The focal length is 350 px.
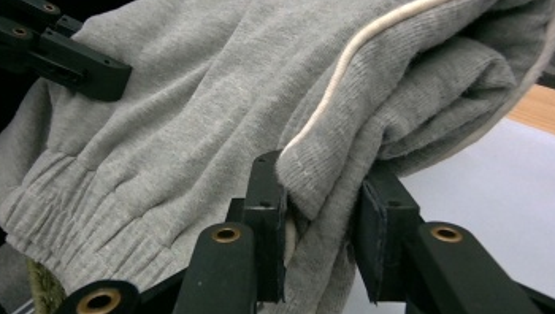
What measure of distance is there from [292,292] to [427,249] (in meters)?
0.035

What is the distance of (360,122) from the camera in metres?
0.083

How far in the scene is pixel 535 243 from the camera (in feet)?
0.923

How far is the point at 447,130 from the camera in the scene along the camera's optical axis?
93 mm

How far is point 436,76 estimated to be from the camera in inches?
3.35

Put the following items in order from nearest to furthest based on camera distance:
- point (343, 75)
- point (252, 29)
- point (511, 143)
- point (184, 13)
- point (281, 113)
point (343, 75) → point (281, 113) → point (252, 29) → point (184, 13) → point (511, 143)

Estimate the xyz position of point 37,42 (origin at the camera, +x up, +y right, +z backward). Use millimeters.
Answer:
(53, -110, -160)

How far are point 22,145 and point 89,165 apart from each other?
0.039 metres

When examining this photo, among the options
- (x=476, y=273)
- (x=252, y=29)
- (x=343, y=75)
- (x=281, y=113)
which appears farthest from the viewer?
(x=252, y=29)

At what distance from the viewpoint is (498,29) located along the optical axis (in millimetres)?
87

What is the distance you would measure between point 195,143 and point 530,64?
0.389 feet

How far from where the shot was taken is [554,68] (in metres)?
1.203

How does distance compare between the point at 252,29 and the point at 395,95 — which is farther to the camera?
the point at 252,29

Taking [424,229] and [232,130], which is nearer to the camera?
[424,229]

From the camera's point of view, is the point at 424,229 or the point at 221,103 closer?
the point at 424,229

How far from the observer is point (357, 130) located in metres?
0.084

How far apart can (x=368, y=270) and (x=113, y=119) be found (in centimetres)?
14.6

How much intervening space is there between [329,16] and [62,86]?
0.475 ft

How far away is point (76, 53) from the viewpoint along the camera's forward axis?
0.163m

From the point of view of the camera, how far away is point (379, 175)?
0.088 m

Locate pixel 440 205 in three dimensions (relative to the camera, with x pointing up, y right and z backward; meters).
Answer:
(-0.047, 0.158, -0.329)

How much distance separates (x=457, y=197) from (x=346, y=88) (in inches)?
11.76

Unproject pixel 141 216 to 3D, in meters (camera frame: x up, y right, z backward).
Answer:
(-0.027, -0.061, -0.157)
